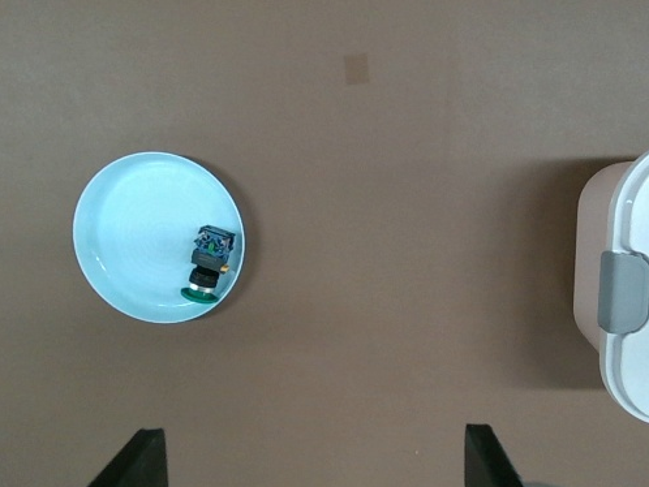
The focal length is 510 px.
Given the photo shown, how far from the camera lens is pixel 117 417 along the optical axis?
60.8cm

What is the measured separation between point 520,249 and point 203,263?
1.101ft

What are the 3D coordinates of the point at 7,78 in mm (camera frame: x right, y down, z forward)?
(-336, -175, 550)

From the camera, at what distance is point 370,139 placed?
526mm

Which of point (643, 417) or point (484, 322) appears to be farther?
point (484, 322)

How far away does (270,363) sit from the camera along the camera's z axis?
22.80 inches

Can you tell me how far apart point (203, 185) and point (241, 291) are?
122mm

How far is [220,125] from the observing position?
0.537m

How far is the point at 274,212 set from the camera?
54.8cm

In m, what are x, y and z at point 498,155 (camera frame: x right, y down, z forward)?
(0.181, -0.092, 0.517)

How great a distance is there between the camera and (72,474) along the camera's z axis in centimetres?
62.6

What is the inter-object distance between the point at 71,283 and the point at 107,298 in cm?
5.4

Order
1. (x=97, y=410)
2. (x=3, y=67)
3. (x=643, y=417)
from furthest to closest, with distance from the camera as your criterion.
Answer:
(x=97, y=410), (x=3, y=67), (x=643, y=417)

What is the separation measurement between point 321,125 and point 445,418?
35.7cm

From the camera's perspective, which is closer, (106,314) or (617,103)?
(617,103)

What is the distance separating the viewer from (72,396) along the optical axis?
608 mm

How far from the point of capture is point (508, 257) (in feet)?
1.751
